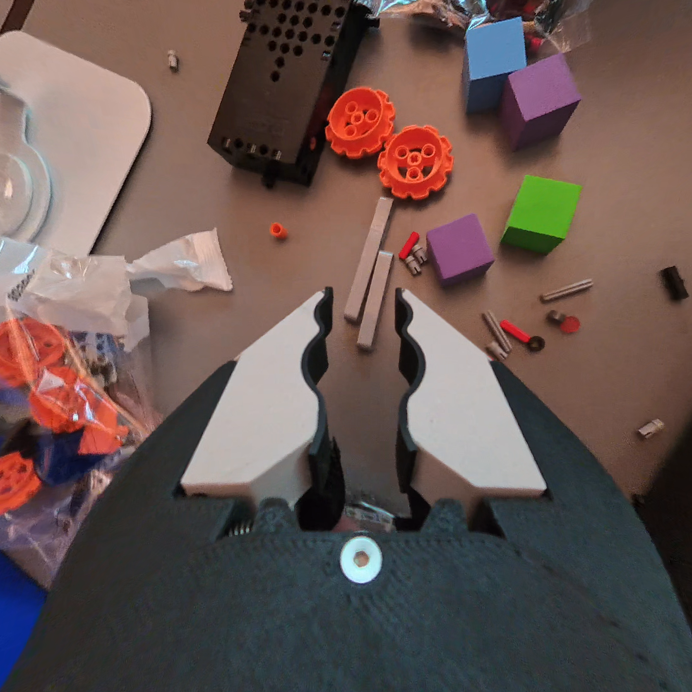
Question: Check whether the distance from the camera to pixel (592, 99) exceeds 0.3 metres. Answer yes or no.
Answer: No.

